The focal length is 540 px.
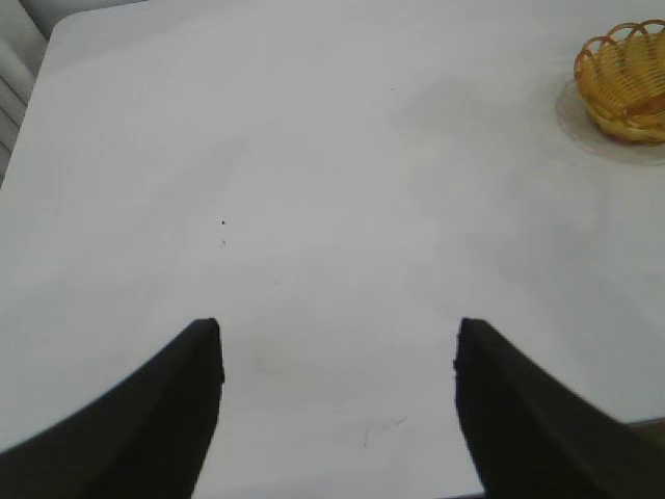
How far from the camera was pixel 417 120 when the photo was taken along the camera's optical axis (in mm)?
487

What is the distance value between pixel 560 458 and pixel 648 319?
340 millimetres

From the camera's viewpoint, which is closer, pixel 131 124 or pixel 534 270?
pixel 534 270

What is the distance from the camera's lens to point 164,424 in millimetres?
88

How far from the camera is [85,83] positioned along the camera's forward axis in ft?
1.823

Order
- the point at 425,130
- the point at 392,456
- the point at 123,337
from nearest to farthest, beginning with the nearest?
the point at 392,456
the point at 123,337
the point at 425,130

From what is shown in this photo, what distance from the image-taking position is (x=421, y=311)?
14.89 inches

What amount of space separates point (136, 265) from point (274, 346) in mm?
134

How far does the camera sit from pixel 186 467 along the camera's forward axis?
100 mm

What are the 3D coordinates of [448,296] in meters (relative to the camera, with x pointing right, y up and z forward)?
(0.078, -0.044, 0.383)

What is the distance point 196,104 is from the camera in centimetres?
52.3

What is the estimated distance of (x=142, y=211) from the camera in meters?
0.451

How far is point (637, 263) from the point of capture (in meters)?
0.384

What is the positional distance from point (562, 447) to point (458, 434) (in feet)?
0.908

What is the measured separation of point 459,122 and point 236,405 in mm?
304

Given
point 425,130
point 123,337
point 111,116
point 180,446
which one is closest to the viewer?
point 180,446

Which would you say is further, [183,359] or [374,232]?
[374,232]

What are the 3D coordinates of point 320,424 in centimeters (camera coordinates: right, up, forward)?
(-1.2, -11.9, 34.0)

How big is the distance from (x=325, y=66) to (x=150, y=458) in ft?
1.649

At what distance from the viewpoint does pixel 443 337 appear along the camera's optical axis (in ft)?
1.201

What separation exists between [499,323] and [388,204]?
0.129 meters

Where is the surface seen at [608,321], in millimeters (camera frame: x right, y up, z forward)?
(180, -58, 362)

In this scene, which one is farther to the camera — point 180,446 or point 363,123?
point 363,123
